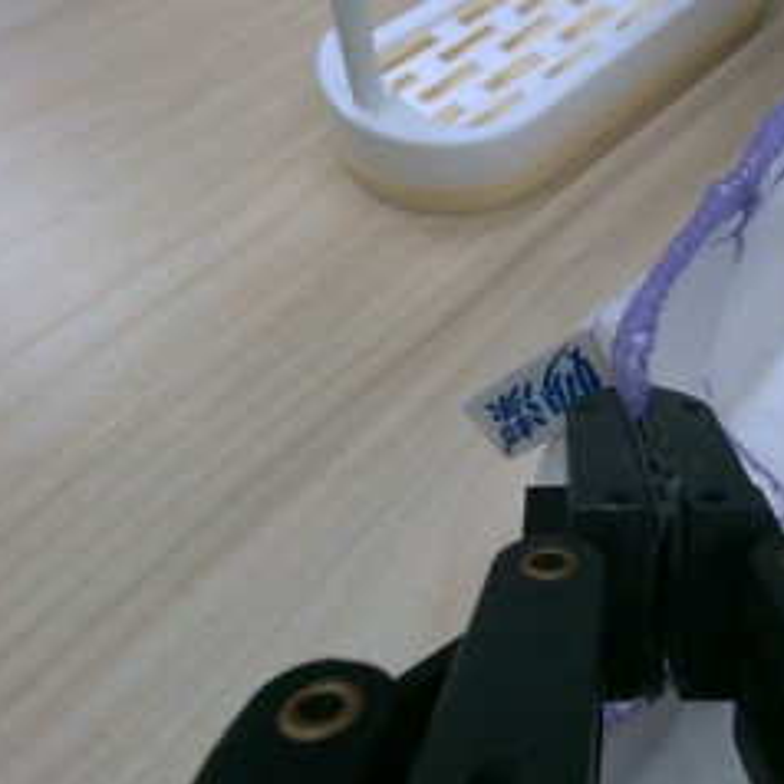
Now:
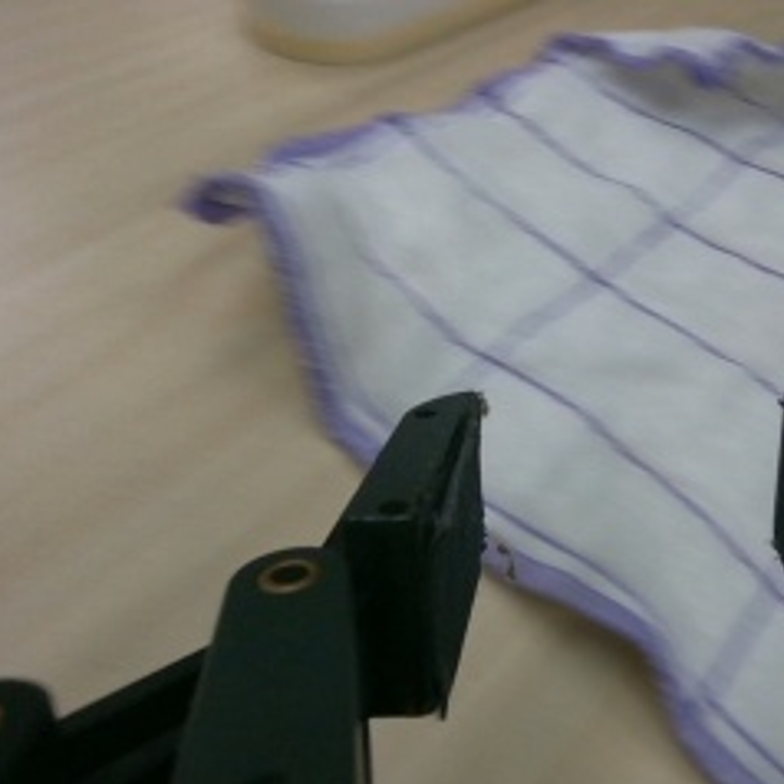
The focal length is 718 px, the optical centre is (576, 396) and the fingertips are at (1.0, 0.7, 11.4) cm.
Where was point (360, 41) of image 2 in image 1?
[501, 183]
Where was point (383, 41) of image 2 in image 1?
[528, 176]
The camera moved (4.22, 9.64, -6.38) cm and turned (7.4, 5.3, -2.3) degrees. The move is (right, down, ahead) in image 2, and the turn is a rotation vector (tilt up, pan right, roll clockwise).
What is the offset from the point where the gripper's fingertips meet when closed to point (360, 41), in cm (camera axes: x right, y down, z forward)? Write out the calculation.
In image 1: (501, 183)
Lens distortion: small
Corrected for the turn = (501, 183) rotated by (-7.4, -5.3, 2.3) degrees = (443, 275)
Parallax in y = 275 − 41 = 234 px
Pixels from centre = 275 − 396 = -121 px
Depth = (focal length × move down − pixels from centre × move ahead) ÷ parallax = (718 × 9.64 − (-121) × (-6.38)) ÷ 234 = (6921.52 − 771.98) ÷ 234 = 6149.54 ÷ 234 = 26.3 cm
Right of the camera = (x − centre x) × depth ÷ focal length = (360 − 576) × 26.3 ÷ 718 = -7.9 cm
Down from the camera = (y − centre y) × depth ÷ focal length = (41 − 396) × 26.3 ÷ 718 = -13.0 cm
From the fingertips = (right, down, depth) − fingertips = (-7.9, -13.0, 26.3) − (1.0, 0.7, 11.4) = (-8.9, -13.7, 14.9) cm
Between the fingers? no
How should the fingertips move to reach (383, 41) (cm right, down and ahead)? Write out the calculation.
In image 1: (528, 176)
Lens distortion: small
Corrected for the turn = (528, 176) rotated by (-7.4, -5.3, 2.3) degrees = (470, 269)
Parallax in y = 269 − 41 = 228 px
Pixels from centre = 269 − 396 = -127 px
Depth = (focal length × move down − pixels from centre × move ahead) ÷ parallax = (718 × 9.64 − (-127) × (-6.38)) ÷ 228 = (6921.52 − 810.26) ÷ 228 = 6111.26 ÷ 228 = 26.8 cm
Right of the camera ≈ -7.3 cm
Down from the camera ≈ -13.4 cm
From the fingertips = (right, down, depth) − fingertips = (-7.3, -13.4, 26.8) − (1.0, 0.7, 11.4) = (-8.3, -14.1, 15.4) cm
Between the fingers? no
